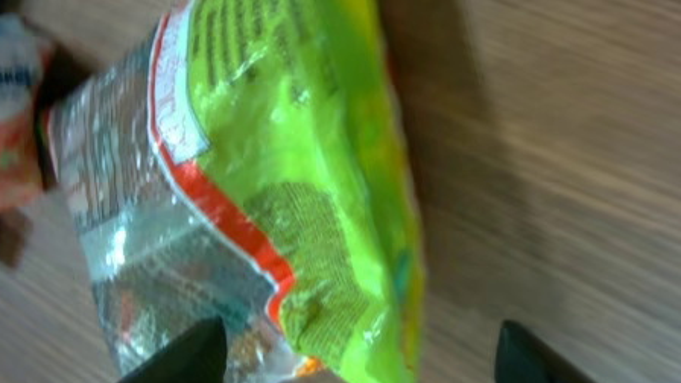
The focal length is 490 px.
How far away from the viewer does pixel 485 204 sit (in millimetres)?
139

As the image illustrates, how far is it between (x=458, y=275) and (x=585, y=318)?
37mm

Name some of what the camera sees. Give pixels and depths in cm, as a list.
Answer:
- green bag (289, 178): 10.9 cm

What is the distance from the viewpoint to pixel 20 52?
0.579 feet

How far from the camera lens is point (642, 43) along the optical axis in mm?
111

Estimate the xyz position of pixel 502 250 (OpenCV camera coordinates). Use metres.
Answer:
(0.047, 0.017, 0.141)

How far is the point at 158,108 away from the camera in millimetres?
121

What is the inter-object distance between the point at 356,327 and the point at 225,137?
0.169 ft

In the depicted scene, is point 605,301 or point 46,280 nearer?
point 605,301

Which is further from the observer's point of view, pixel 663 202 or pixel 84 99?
pixel 84 99

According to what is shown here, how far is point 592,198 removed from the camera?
12.7cm

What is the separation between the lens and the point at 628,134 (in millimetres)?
119

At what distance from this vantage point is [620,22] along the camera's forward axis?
4.40 inches

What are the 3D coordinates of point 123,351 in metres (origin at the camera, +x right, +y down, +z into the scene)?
(-0.068, 0.050, 0.160)

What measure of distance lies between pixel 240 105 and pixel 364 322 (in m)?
0.055

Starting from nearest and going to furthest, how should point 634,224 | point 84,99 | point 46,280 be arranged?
point 634,224 < point 84,99 < point 46,280

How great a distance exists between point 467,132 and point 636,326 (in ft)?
0.229

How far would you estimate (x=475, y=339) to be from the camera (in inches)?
6.06
